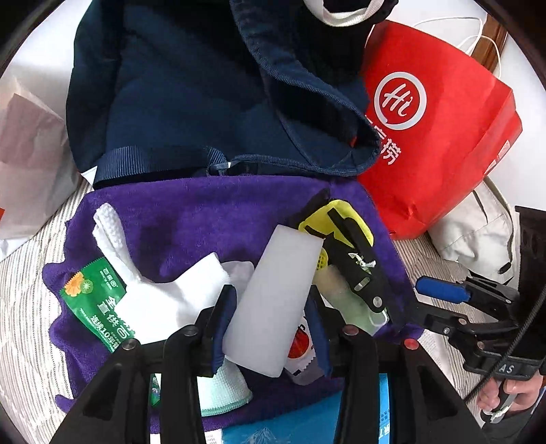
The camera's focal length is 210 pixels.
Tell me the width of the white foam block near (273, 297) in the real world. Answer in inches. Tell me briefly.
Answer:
Looks like 1.3in.
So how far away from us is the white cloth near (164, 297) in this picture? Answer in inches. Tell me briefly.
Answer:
Approximately 4.4in.
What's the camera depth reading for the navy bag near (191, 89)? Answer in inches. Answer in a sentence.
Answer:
It's about 7.0in away.
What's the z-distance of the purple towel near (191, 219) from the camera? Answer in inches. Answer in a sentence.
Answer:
The purple towel near (191, 219) sits about 7.8in away.
